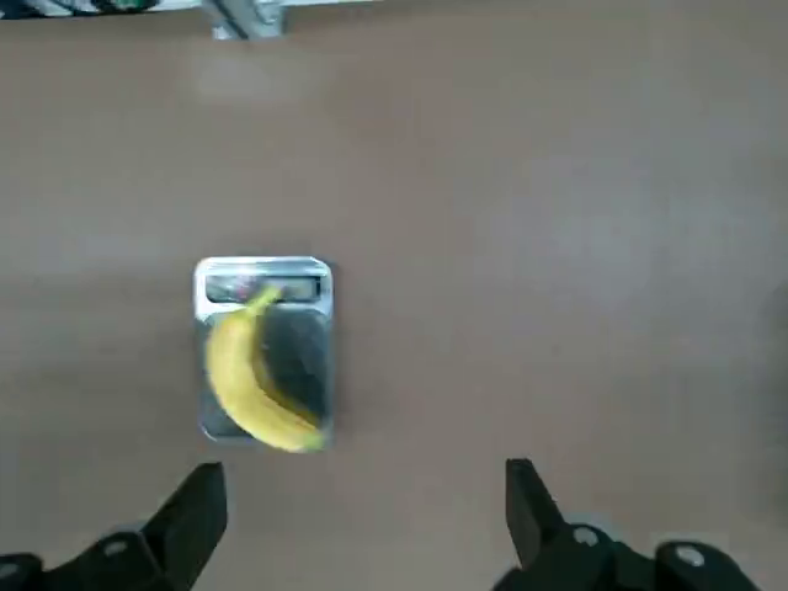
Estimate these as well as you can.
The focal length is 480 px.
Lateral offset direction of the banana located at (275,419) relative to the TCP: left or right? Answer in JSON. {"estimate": "left"}
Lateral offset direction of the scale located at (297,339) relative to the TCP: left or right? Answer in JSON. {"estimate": "left"}
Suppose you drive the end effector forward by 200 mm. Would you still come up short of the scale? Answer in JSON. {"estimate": true}
